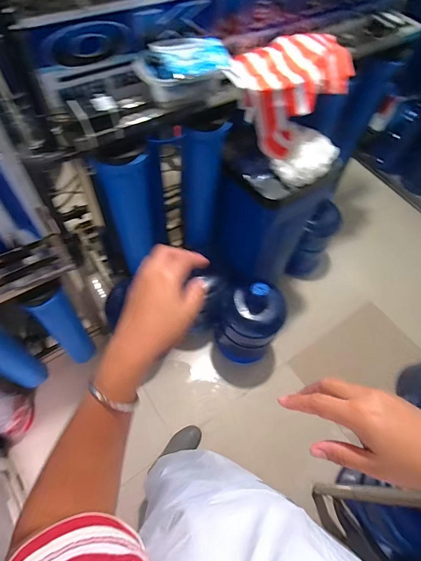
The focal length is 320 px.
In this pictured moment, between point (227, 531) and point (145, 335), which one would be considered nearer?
point (227, 531)

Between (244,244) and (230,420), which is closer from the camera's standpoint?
(244,244)

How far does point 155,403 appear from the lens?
1395 mm

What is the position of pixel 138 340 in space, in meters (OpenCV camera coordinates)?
(-0.070, 0.058, 0.314)

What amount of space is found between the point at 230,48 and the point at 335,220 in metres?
0.918

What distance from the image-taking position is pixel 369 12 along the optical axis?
94.4 centimetres

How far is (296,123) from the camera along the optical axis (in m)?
0.963

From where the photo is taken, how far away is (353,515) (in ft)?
3.538

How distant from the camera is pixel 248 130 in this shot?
3.149 feet

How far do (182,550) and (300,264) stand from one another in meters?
1.608

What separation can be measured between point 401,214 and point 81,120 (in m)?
1.908

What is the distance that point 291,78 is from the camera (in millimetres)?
793

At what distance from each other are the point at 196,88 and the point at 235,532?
754 mm

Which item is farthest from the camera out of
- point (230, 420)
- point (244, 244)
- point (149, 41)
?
point (230, 420)

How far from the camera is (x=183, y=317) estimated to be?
33.3cm

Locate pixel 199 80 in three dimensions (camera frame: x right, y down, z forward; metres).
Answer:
(-0.023, -0.417, 0.675)

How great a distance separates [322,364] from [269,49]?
4.759 ft

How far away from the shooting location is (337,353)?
67.53 inches

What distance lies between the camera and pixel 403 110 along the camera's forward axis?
1916mm

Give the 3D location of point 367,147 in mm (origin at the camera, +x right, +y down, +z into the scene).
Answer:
(1032, -873, 2128)

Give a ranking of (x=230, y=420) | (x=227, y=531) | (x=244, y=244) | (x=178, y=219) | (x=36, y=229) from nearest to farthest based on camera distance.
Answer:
(x=227, y=531), (x=36, y=229), (x=244, y=244), (x=230, y=420), (x=178, y=219)

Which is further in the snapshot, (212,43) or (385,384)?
(385,384)

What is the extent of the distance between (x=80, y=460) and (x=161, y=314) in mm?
156
